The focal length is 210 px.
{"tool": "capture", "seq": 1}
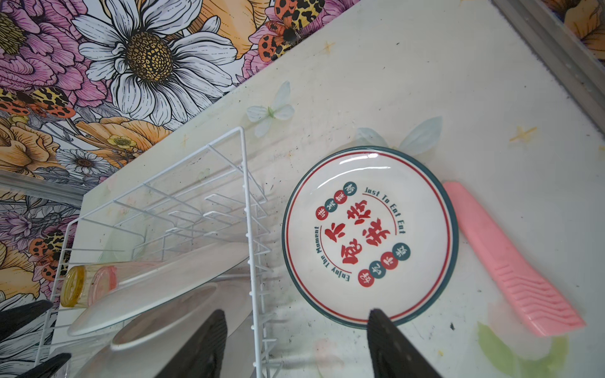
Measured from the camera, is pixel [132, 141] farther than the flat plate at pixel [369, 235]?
Yep
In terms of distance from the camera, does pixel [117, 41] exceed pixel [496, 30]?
Yep
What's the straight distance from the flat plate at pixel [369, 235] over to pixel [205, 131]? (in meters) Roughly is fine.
About 0.42m
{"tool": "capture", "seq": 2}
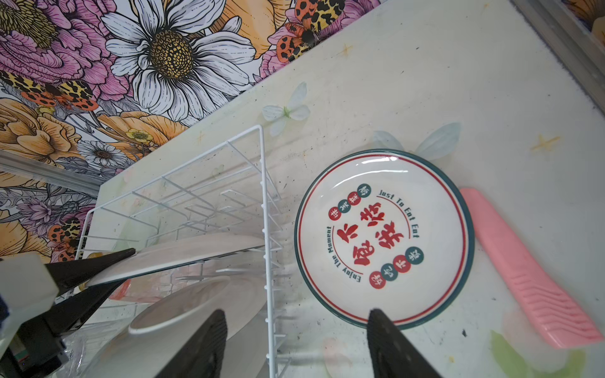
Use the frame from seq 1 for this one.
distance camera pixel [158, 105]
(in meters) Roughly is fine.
About 0.51m
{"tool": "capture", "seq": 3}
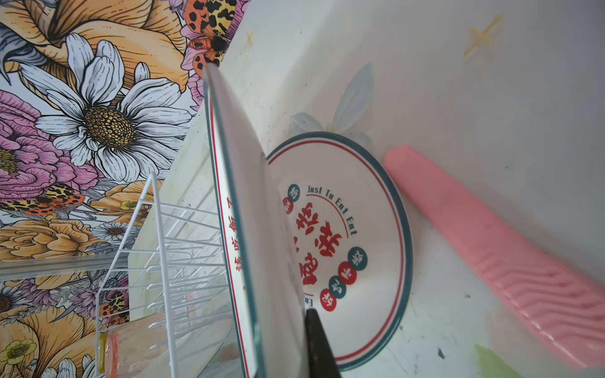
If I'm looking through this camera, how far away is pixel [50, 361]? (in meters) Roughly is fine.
About 0.64m
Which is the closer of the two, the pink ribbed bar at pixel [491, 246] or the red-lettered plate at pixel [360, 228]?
The pink ribbed bar
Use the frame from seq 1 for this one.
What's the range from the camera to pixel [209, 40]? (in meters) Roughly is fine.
About 0.41m
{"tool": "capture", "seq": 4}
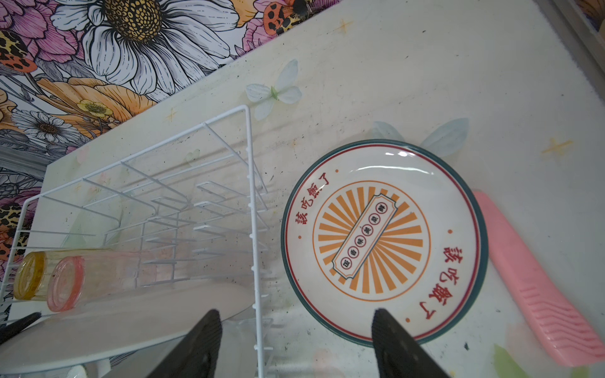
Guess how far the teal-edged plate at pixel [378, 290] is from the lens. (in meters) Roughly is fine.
About 0.22m
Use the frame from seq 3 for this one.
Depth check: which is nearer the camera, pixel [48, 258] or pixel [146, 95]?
Pixel [146, 95]
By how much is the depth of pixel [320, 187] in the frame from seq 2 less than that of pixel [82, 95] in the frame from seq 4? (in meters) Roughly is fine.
0.18m
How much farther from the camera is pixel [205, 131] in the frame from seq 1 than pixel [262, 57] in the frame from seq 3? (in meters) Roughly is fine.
0.18m
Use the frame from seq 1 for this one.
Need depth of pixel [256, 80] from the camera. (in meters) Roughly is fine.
About 0.45m
